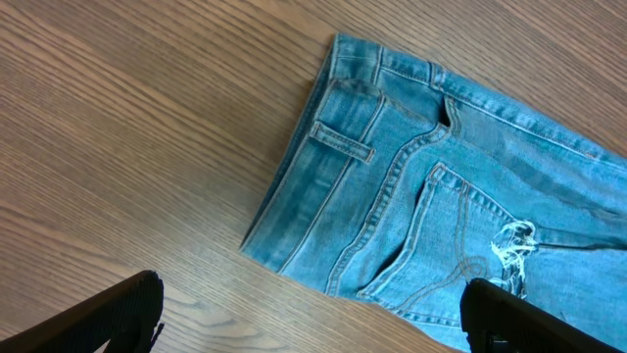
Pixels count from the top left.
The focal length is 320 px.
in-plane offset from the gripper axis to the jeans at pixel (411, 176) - 88 mm right; 54 mm down
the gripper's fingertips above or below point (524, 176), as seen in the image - below
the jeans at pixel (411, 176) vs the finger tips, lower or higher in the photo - higher
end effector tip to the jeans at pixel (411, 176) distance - 214 mm
